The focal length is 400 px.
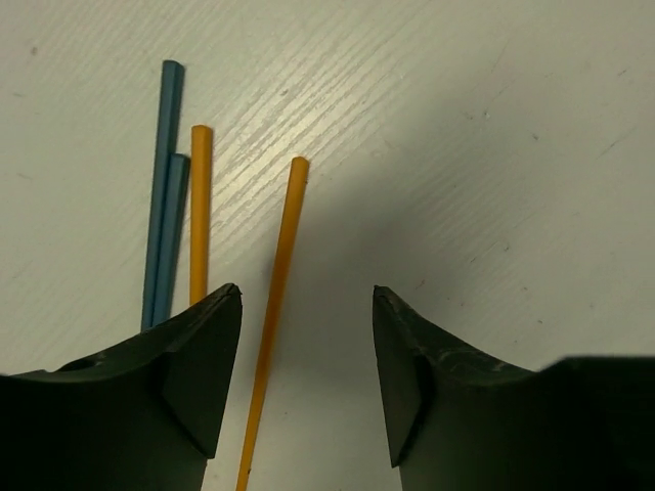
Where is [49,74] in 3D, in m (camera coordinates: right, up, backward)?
(-0.112, 0.073, -0.165)

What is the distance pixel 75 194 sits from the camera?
0.175 m

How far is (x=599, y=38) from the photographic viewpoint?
0.512ft

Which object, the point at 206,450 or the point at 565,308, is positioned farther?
the point at 565,308

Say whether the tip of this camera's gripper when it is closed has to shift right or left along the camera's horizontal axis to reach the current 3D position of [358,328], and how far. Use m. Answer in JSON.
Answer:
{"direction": "right", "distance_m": 0.023}

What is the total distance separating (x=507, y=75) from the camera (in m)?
0.160

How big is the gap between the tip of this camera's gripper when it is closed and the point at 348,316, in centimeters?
4.0

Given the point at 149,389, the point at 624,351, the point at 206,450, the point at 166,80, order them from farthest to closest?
the point at 624,351 > the point at 166,80 > the point at 206,450 > the point at 149,389

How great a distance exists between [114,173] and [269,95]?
0.247ft

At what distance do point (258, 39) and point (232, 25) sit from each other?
1.2 cm

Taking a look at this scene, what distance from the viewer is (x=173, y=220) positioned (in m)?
0.173

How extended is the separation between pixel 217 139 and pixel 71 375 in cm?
12.3

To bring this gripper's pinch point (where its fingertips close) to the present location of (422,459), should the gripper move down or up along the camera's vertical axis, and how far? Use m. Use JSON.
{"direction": "down", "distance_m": 0.025}

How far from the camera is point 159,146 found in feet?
0.547

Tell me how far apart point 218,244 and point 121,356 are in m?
0.099

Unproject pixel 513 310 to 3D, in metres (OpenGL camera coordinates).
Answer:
(0.087, -0.027, -0.179)

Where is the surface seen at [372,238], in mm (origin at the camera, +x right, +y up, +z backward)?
(23, 5, -175)

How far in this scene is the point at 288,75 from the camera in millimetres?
162

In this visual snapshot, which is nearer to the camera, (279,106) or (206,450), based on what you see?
(206,450)

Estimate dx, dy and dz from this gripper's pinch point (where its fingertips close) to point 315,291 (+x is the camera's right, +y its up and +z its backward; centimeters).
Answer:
(0.4, -0.2, -3.1)

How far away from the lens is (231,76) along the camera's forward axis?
6.43 inches

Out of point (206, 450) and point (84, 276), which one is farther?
point (84, 276)

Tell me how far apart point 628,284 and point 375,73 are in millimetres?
144

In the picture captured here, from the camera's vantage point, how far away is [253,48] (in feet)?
0.528

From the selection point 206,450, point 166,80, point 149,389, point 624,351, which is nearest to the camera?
point 149,389

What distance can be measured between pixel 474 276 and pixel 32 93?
0.205m

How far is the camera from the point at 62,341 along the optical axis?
18.9cm
